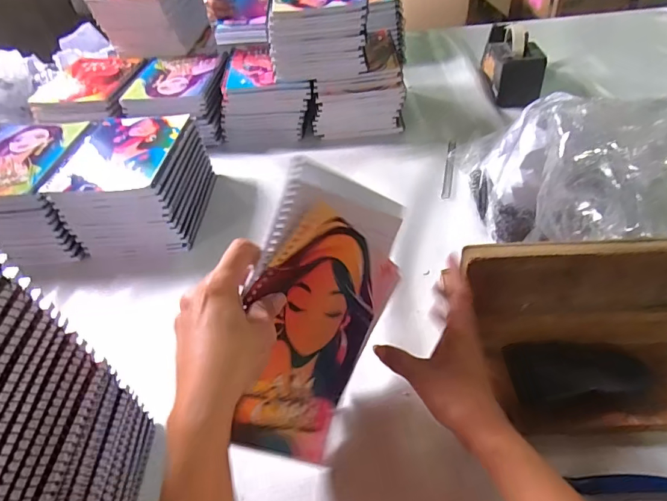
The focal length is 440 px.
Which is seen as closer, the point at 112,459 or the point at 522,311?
the point at 112,459

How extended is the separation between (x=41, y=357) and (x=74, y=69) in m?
0.76

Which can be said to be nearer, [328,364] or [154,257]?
[328,364]

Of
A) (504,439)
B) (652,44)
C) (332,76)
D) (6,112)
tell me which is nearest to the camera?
(504,439)

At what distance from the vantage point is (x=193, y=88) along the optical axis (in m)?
0.76

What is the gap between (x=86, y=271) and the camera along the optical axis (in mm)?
647

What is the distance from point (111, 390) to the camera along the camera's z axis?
36.4 cm

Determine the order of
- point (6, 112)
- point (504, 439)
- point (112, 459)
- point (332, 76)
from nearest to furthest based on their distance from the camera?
point (504, 439) → point (112, 459) → point (332, 76) → point (6, 112)

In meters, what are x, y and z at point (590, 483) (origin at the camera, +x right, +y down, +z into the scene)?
(0.217, 0.196, 0.370)

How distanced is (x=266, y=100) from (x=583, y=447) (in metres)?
0.68

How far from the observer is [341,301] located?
40.0 centimetres

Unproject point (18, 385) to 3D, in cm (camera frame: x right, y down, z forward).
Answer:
(-18.9, 8.1, 26.5)

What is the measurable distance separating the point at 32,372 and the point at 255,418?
157 mm

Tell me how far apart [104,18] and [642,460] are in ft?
3.43

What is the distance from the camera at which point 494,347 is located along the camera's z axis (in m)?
0.44

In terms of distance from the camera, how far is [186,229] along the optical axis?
638mm

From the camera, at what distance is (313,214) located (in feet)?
1.10

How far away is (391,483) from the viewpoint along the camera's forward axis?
38.0 centimetres

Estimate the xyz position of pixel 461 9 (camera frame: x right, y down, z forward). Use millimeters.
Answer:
(438, -826, 1506)

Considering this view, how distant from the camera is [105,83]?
798mm

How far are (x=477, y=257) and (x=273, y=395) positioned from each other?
21.5 centimetres

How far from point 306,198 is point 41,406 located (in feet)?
0.73
